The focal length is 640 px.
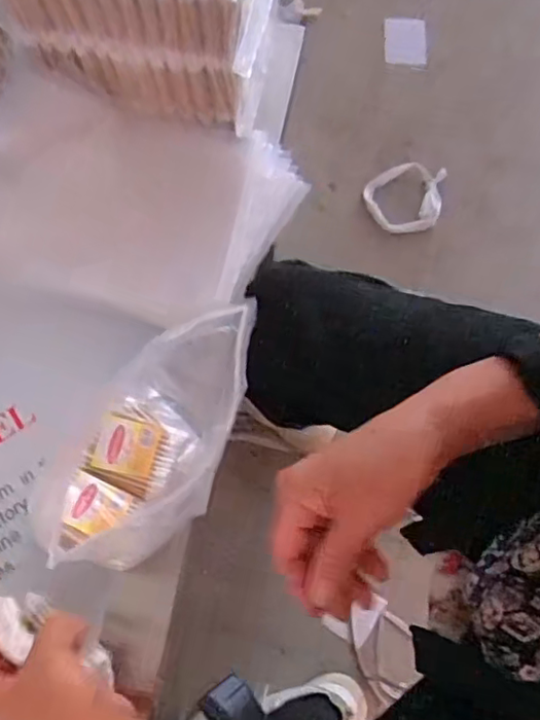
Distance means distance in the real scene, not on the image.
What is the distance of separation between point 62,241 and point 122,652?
14.31 inches

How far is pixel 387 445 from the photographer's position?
1.098 feet

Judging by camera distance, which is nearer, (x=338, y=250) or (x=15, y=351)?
(x=15, y=351)

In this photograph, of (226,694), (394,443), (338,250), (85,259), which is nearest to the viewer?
(394,443)

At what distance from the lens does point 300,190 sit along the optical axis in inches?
23.88

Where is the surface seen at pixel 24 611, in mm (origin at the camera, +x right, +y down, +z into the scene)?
(-167, 171, 416)

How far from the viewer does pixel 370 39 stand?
4.786 feet

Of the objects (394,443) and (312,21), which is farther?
(312,21)

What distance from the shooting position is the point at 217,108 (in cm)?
63.0

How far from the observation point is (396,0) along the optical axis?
54.87 inches

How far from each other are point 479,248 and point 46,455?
84.6 centimetres

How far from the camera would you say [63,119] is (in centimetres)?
58.3

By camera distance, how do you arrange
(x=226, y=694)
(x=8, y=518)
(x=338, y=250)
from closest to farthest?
1. (x=226, y=694)
2. (x=8, y=518)
3. (x=338, y=250)

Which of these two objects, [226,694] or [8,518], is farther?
[8,518]

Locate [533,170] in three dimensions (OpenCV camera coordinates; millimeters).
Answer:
(465, -331, 1165)

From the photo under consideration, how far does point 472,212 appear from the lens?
1.14 meters

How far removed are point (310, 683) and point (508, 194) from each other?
0.87 meters

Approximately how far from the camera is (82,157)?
0.58 meters

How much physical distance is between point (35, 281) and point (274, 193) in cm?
22.9

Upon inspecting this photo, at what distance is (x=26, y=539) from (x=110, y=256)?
0.26m

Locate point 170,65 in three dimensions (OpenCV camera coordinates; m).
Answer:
(-0.090, -0.261, 0.591)

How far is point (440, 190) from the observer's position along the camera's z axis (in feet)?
3.76

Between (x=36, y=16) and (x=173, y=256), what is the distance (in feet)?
0.74
